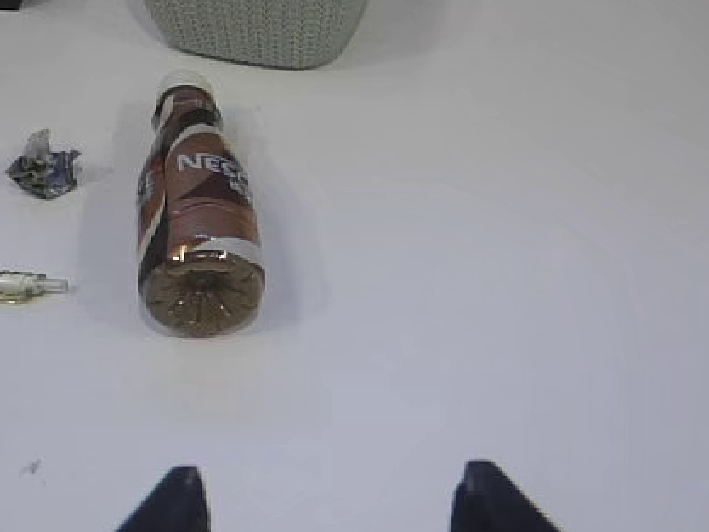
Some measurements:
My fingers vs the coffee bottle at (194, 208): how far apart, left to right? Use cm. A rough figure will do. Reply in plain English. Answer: The left/right displacement of the coffee bottle at (194, 208) relative to the tool tip is 5 cm left.
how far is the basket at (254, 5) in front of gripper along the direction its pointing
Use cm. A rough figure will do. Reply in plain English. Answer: The forward distance from the fingertips along the gripper's axis to the basket at (254, 5) is 43 cm.
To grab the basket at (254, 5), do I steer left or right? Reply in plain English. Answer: For alignment with the basket at (254, 5), the direction of travel is left.
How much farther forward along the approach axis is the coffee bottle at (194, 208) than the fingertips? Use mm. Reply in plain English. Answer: Depth-wise, along the approach, the coffee bottle at (194, 208) lies in front of the fingers by 264 mm.
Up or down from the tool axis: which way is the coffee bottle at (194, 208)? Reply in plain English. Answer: In the gripper's frame, pointing straight at the coffee bottle at (194, 208) requires the gripper to move down.
